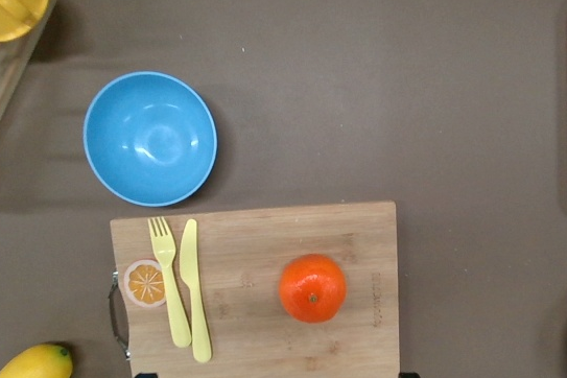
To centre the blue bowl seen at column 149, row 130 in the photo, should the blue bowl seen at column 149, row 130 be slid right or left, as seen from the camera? right
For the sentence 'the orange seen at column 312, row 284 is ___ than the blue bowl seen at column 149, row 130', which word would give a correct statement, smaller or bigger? smaller
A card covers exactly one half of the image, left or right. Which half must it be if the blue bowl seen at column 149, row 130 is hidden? left
